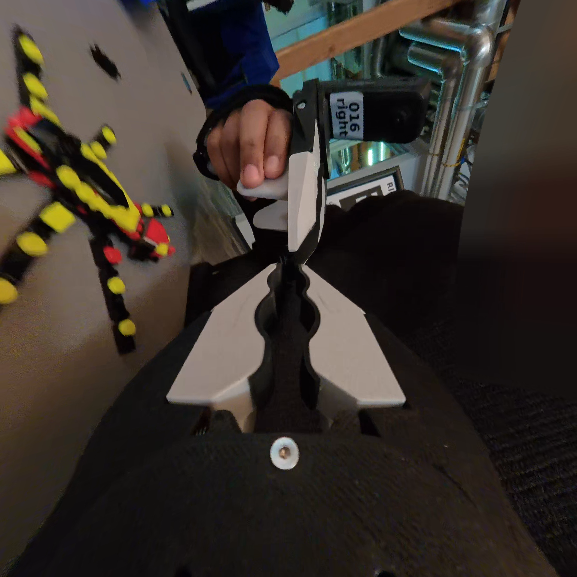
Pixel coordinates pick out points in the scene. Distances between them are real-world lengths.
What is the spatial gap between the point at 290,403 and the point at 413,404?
0.413 ft

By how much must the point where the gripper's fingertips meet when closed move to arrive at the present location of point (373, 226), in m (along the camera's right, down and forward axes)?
(0.106, -0.063, 0.150)

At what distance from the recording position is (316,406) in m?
0.076

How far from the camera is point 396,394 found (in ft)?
0.216

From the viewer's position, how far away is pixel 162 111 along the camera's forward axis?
0.288 m

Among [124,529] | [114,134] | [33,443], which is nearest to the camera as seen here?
[124,529]

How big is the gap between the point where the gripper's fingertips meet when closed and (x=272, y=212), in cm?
7.0

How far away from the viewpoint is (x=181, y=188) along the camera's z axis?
0.271m

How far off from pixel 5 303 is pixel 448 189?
3.400 m

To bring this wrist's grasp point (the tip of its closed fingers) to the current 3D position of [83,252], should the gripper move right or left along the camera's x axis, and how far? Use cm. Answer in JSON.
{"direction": "left", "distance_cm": 10.6}

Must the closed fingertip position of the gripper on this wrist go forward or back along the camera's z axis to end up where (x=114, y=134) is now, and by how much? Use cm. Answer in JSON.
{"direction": "forward", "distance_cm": 3.1}

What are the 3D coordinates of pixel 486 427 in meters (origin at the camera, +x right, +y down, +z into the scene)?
(0.129, 0.091, 0.157)

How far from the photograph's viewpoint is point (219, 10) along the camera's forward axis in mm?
1762

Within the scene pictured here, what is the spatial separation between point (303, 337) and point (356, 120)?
20.1 centimetres

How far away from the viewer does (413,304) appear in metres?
0.219

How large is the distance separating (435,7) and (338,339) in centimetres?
340.3

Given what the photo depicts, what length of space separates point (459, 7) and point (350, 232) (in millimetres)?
3514

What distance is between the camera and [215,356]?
0.076 metres

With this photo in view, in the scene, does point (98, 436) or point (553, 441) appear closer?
point (98, 436)

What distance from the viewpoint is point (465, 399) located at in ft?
0.557

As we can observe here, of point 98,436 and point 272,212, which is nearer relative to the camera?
point 98,436

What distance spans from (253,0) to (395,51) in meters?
2.133

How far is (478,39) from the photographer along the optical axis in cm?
179.1

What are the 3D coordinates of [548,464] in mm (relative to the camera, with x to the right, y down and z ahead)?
(151, 102, 141)

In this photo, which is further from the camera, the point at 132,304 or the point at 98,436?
the point at 132,304

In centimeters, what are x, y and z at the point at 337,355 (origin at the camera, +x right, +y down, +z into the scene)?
(1.6, 2.1, 7.7)

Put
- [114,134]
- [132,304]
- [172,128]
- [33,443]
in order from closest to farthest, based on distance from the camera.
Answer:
1. [33,443]
2. [132,304]
3. [114,134]
4. [172,128]
